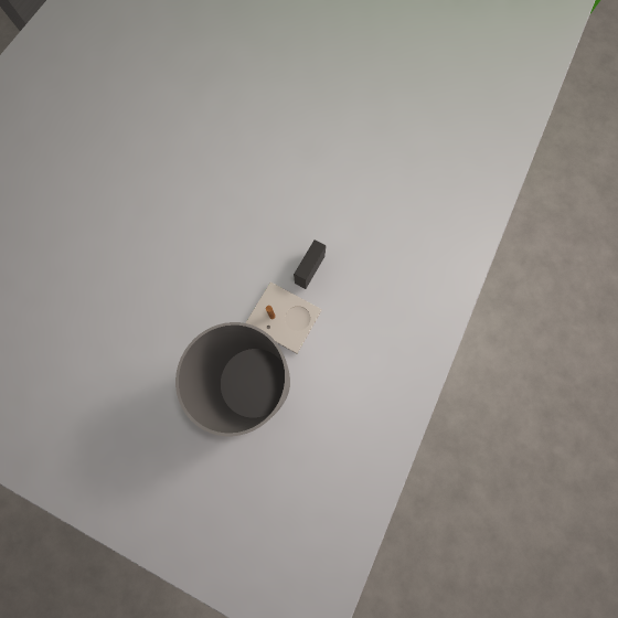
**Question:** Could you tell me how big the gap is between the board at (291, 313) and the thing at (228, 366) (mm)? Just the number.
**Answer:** 12

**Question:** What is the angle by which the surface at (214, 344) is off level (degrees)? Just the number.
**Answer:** 88

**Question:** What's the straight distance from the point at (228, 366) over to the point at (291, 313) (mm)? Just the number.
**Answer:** 107

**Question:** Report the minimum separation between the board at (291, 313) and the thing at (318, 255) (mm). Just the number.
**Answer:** 16

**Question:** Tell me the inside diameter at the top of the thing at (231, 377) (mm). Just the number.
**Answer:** 96

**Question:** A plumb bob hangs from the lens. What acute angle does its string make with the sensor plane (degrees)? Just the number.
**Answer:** 77

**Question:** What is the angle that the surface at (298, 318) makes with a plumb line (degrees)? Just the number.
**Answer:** 90

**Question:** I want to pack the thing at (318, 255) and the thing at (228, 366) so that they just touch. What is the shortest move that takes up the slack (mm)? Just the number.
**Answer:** 94

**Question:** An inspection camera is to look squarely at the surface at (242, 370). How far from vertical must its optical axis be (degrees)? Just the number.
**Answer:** 0

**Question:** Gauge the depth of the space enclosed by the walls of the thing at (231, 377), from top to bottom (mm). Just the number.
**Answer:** 141

